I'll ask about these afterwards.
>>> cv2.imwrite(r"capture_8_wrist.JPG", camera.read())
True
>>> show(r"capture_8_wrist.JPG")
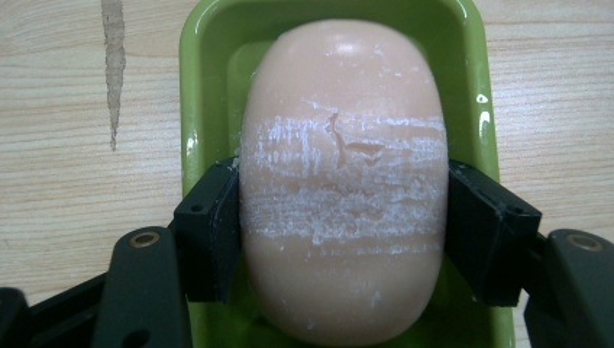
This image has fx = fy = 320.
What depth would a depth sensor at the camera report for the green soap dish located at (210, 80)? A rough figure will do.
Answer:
Around 4 inches.
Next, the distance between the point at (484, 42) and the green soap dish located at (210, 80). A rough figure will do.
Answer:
Around 3 inches.
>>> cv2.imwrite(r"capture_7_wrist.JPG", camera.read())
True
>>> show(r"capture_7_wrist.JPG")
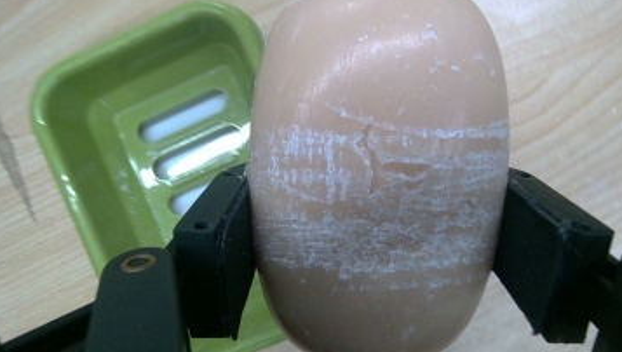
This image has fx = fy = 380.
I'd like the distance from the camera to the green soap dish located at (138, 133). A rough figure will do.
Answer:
Around 7 inches.
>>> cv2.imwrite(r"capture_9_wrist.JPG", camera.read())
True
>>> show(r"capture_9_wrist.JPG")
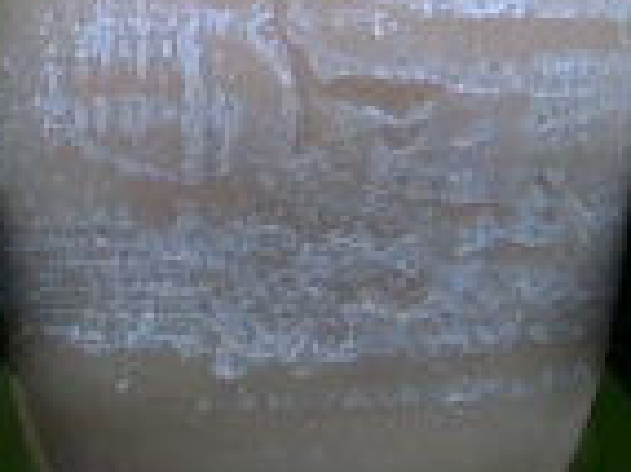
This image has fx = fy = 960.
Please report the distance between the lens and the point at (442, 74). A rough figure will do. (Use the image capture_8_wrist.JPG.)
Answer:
Around 4 inches.
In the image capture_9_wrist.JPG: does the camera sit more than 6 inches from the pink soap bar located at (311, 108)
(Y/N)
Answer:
N.
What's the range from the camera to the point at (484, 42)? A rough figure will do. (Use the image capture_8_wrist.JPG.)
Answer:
Around 4 inches.
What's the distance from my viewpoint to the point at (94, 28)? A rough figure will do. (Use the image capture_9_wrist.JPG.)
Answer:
Around 3 inches.
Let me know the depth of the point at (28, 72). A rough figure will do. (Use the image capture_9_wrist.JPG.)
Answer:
Around 3 inches.
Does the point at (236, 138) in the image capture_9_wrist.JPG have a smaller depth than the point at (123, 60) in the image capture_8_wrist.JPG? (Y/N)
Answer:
Y.
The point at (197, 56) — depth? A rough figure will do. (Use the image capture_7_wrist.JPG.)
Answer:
Around 7 inches.
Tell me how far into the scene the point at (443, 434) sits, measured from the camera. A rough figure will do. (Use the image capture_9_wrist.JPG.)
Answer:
Around 3 inches.
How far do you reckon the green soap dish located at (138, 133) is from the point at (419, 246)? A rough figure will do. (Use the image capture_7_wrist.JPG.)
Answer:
Around 6 inches.
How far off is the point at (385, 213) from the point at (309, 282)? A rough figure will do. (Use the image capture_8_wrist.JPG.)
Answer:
Around 1 inch.
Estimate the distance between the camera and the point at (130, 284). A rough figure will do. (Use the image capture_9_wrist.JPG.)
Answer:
Around 3 inches.
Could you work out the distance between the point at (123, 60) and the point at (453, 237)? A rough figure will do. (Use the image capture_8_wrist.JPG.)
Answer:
Around 6 inches.
